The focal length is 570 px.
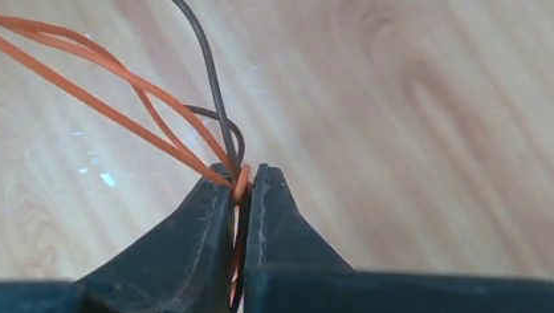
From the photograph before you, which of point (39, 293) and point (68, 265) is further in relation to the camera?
point (68, 265)

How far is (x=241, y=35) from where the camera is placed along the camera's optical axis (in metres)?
0.26

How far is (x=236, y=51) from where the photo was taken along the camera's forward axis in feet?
0.85

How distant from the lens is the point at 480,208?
249mm

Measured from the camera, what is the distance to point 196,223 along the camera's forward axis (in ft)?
0.34

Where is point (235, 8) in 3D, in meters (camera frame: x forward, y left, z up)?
(0.260, 0.019, 0.069)

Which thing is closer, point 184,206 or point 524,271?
point 184,206

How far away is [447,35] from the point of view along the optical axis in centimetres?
24.9

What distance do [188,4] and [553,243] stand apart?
0.19m

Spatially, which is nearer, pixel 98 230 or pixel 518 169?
pixel 518 169

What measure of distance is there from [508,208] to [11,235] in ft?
0.76

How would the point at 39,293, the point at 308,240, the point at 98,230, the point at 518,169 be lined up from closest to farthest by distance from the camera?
the point at 39,293
the point at 308,240
the point at 518,169
the point at 98,230

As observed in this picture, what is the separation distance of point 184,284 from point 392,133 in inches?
7.47

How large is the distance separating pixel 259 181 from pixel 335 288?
0.10 m

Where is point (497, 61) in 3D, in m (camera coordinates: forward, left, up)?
(0.247, -0.096, 0.041)

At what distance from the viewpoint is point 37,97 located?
10.75 inches

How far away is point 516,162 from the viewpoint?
0.25 metres

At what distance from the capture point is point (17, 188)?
0.903 ft

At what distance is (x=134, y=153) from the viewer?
26.8cm

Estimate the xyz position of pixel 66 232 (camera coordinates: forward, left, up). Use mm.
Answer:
(273, 101, -36)

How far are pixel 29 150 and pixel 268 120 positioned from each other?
0.12m

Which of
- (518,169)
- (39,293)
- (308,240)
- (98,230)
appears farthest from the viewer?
(98,230)
